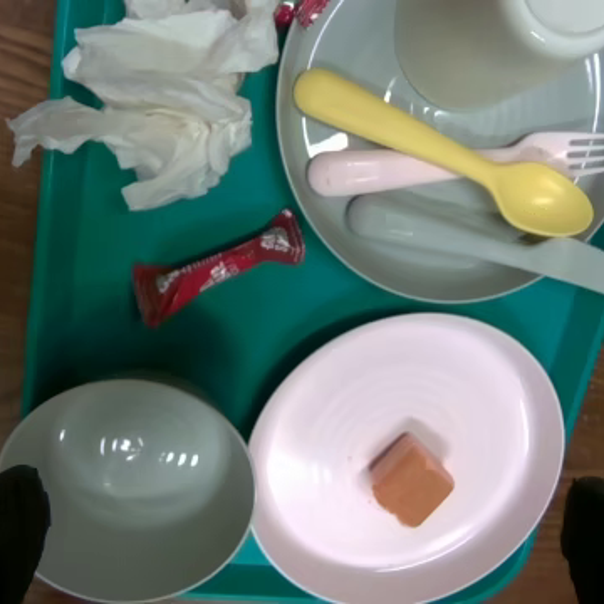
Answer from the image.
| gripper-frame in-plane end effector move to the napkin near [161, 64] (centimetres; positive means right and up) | [-5.5, +6.3] |
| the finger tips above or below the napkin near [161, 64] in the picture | below |
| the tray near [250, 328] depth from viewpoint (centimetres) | 28.9 |
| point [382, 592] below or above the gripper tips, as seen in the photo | below |
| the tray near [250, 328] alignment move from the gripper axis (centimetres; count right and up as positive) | [-2.9, -6.7] |
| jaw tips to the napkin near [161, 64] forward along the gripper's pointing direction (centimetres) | 15.7 |
